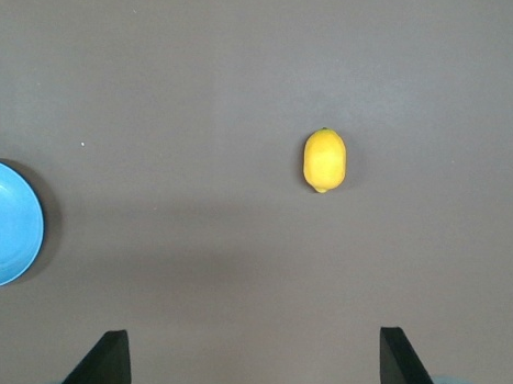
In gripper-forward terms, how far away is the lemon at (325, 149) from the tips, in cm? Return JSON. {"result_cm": 43.3}
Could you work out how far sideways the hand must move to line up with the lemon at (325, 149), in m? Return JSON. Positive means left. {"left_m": -0.074}
